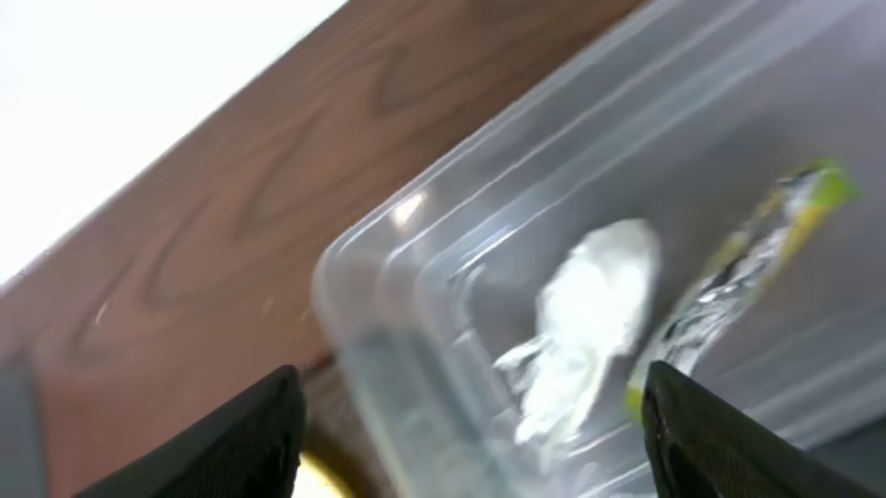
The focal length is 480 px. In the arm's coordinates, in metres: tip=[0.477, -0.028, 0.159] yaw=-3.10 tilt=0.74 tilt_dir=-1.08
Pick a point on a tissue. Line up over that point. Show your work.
Tissue: at (587, 330)
Where the gripper would land: (573, 369)
Error right in the image ≈ 0.008 m
Error up in the image ≈ 0.017 m
Image right, in the arm's axes = (cos(yaw), sin(yaw)) = (cos(-3.10), sin(-3.10)) = (-0.999, -0.042)
Image up, in the arm's axes = (-sin(yaw), cos(yaw)) = (0.042, -0.999)
Move = error right * image right + error up * image up = 0.008 * (-0.999, -0.042) + 0.017 * (0.042, -0.999) = (-0.007, -0.017) m
Goal = tip + move = (0.477, -0.028) + (-0.007, -0.017) = (0.470, -0.045) m
Distance to move = sqrt((-0.007)^2 + (-0.017)^2) = 0.018 m
Lined up to begin with (within 0.02 m)? 0.018 < 0.02, so yes
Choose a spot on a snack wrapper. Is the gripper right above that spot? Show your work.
Snack wrapper: at (762, 249)
Where the gripper would land: (573, 369)
Error right in the image ≈ 0.080 m
Error up in the image ≈ 0.050 m
Image right, in the arm's axes = (cos(yaw), sin(yaw)) = (cos(-3.10), sin(-3.10)) = (-0.999, -0.042)
Image up, in the arm's axes = (-sin(yaw), cos(yaw)) = (0.042, -0.999)
Move = error right * image right + error up * image up = 0.080 * (-0.999, -0.042) + 0.050 * (0.042, -0.999) = (-0.078, -0.053) m
Goal = tip + move = (0.477, -0.028) + (-0.078, -0.053) = (0.399, -0.081) m
Distance to move = sqrt((-0.078)^2 + (-0.053)^2) = 0.094 m
Lined up (within 0.02 m)? 0.094 >= 0.02, so no
